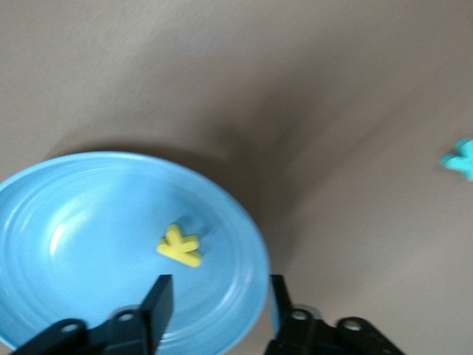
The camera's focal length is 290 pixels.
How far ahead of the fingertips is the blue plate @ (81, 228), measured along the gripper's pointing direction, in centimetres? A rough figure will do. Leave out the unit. 4
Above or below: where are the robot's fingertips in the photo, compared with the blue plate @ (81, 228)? below
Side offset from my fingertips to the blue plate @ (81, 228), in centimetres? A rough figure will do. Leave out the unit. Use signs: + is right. -10
